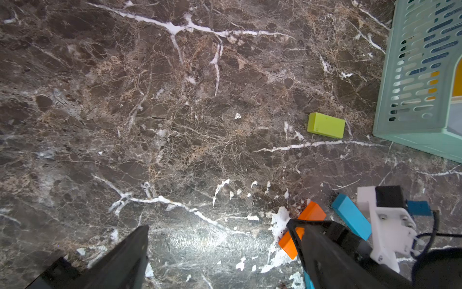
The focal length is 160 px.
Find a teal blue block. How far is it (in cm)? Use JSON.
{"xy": [344, 207], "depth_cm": 27.8}
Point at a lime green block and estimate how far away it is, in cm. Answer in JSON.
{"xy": [326, 125], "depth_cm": 26.7}
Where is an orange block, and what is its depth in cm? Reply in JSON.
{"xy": [313, 213], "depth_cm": 26.2}
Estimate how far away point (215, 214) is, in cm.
24.2
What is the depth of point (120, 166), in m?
0.21
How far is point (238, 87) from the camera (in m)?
0.25
